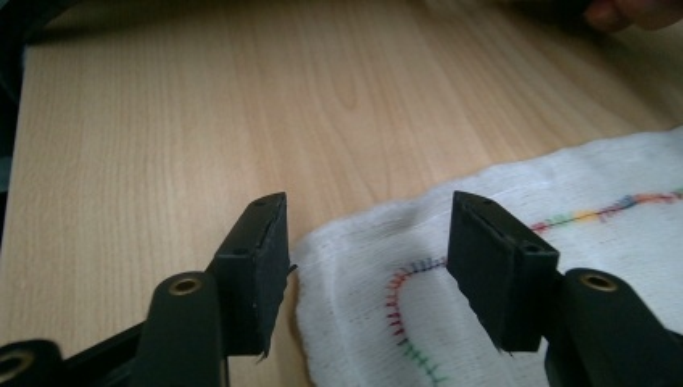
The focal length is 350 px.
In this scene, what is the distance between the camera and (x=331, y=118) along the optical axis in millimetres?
145

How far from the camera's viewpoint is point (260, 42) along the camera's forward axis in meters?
0.161

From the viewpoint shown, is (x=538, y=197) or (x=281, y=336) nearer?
(x=281, y=336)

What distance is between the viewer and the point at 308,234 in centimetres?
12.2

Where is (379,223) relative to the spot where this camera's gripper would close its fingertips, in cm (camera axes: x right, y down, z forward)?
(0.5, 0.4, 1.4)

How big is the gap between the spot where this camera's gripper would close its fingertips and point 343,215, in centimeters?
1.6

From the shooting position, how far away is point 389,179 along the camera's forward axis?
0.134 m

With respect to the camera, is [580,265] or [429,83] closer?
[580,265]

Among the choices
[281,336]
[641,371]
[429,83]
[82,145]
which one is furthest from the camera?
[429,83]

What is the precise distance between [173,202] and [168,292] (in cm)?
7.1

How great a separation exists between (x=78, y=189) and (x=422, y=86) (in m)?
0.142

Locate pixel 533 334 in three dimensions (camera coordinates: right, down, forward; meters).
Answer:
(0.039, 0.028, 0.069)

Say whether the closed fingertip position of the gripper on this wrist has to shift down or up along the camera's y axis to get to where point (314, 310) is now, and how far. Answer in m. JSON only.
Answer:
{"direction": "down", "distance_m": 0.031}

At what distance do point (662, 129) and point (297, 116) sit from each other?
0.163m

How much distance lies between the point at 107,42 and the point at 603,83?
230 mm

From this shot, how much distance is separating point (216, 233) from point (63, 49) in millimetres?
113

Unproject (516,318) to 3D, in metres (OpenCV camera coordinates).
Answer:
(0.035, 0.025, 0.069)

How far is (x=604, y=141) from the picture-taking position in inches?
5.93

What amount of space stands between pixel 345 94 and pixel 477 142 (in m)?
0.059

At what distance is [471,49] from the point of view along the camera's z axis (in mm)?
169

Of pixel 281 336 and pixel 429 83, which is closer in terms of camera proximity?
pixel 281 336

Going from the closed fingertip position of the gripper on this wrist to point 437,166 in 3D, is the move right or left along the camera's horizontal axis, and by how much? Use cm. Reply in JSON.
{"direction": "right", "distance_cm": 2.9}

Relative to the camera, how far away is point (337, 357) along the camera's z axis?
0.106 m

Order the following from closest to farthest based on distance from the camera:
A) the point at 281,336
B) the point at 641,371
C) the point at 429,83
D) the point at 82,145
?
the point at 641,371, the point at 281,336, the point at 82,145, the point at 429,83

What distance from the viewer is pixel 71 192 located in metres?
0.123

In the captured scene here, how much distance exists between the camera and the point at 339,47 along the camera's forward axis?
0.536 feet

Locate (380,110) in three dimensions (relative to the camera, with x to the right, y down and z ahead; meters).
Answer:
(0.017, -0.035, 0.149)
